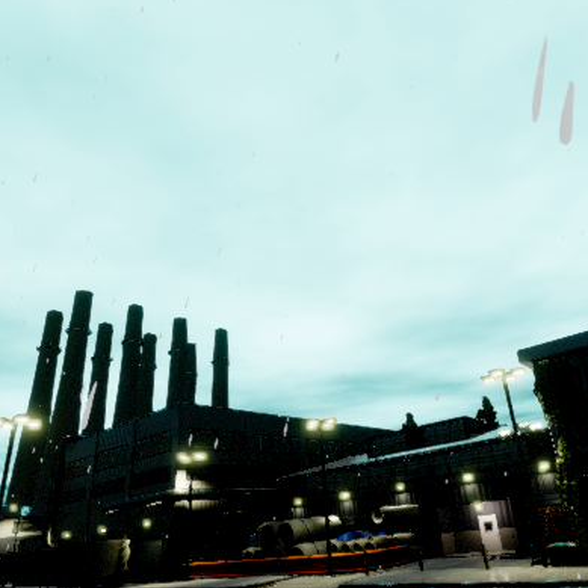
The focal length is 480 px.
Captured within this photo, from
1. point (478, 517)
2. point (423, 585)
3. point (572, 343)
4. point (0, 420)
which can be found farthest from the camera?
point (478, 517)

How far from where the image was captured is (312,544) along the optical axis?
119 ft

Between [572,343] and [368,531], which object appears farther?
[368,531]

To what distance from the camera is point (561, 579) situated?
58.6ft

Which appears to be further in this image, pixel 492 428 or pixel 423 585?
pixel 492 428

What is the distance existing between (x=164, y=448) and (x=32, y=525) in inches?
1777

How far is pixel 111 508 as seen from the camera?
4886cm

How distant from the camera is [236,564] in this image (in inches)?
1474

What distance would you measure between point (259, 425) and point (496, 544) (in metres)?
27.7

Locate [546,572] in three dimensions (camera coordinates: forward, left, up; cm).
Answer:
(2028, -1159, -1281)

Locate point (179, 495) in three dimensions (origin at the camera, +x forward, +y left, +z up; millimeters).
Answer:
(43185, 9552, -17622)

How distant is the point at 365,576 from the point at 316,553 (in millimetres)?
9531

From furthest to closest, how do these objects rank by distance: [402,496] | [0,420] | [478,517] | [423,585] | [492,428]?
[492,428], [402,496], [478,517], [0,420], [423,585]

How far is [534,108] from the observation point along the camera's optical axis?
1286 millimetres

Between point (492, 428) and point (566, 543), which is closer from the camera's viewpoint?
point (566, 543)

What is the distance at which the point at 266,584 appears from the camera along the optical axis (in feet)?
102

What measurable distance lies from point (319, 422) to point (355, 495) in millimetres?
11587

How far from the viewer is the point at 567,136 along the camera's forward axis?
3.12 feet

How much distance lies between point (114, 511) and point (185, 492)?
33.2ft

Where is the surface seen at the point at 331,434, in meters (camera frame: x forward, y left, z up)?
(61.37, -5.25, -18.30)

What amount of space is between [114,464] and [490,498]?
128 ft

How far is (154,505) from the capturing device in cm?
4631

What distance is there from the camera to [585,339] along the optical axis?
2255cm
